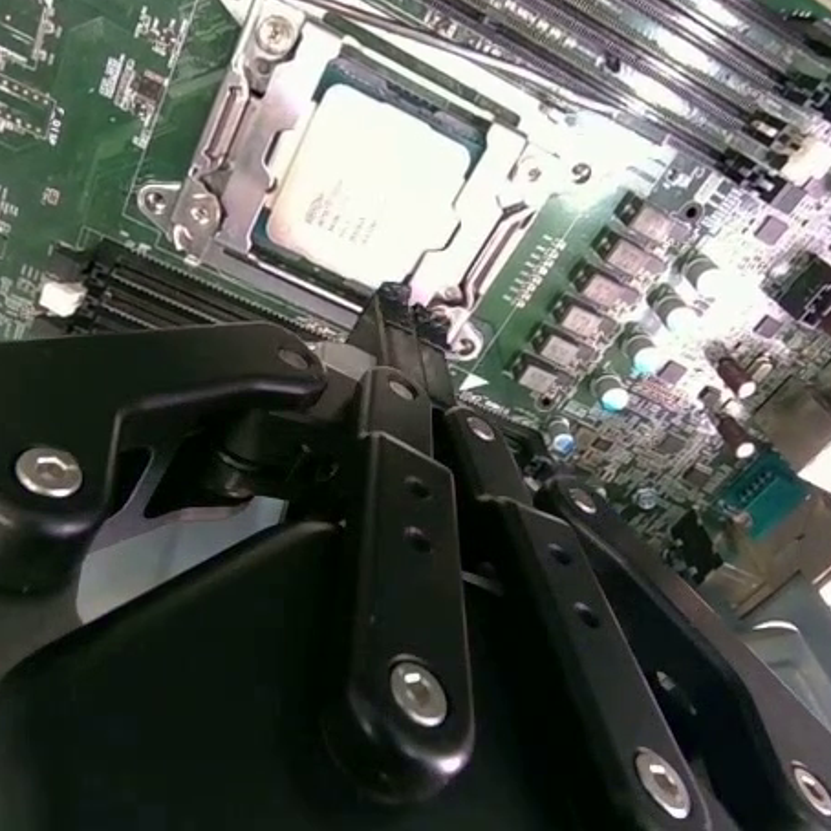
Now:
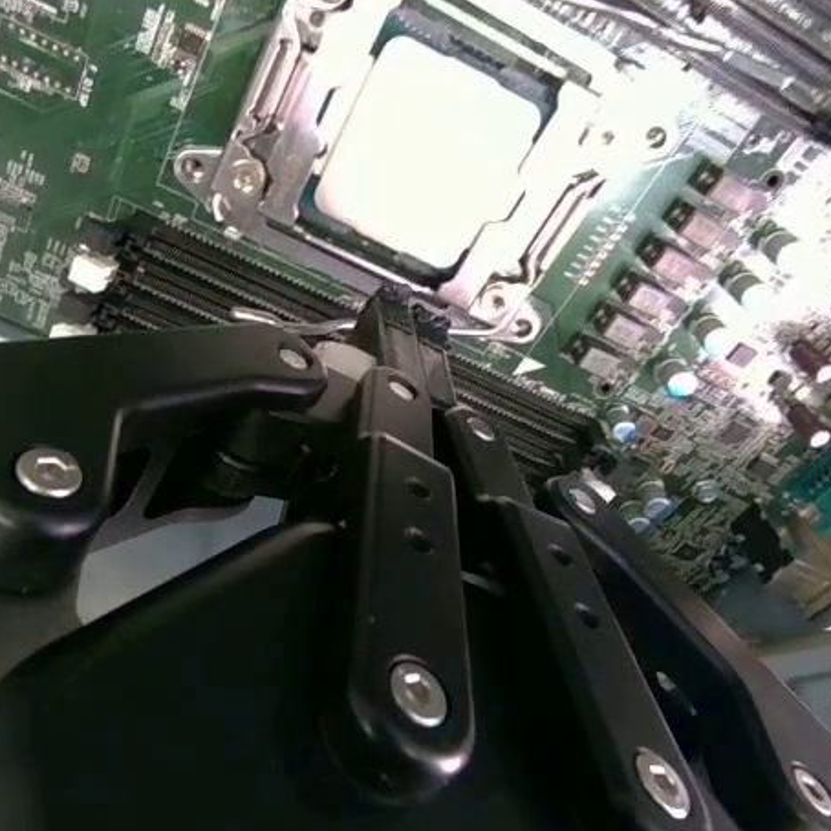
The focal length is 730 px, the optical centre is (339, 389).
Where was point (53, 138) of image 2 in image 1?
[26, 173]
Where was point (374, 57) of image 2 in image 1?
[316, 103]
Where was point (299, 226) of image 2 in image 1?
[253, 254]
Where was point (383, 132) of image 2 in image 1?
[327, 170]
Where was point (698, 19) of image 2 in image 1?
[613, 68]
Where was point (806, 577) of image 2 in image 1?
[736, 579]
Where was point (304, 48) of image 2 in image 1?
[253, 94]
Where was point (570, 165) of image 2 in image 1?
[501, 199]
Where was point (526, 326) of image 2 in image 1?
[469, 345]
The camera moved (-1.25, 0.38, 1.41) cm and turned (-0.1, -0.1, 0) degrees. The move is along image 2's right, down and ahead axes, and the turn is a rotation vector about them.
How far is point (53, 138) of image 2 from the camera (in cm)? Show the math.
Match in image 1: (26, 173)
Lens distortion: small
Without the rotation = (26, 173) rotated by (0.1, 0.1, 0) degrees = (27, 172)
Shift in y = 172 - 138 = 34 px
Pixels from centre = 172 - 389 = -217 px
Depth = (focal length * move down - pixels from centre * move ahead) / shift = (730 * 0.38 - (-217) * 1.41) / 34 = (277.4 - (-305.97)) / 34 = 583.37 / 34 = 17.2 cm
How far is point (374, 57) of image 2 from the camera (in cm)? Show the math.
Match in image 1: (316, 103)
Lens distortion: small
Without the rotation = (316, 103) rotated by (0.1, 0.1, 0) degrees = (317, 102)
Shift in x = 317 - 374 = -57 px
Pixels from centre = 317 - 339 = -22 px
Depth = (focal length * move right - pixels from centre * move ahead) / shift = (730 * (-1.25) - (-22) * 1.41) / (-57) = (-912.5 - (-31.02)) / (-57) = -881.48 / (-57) = 15.5 cm
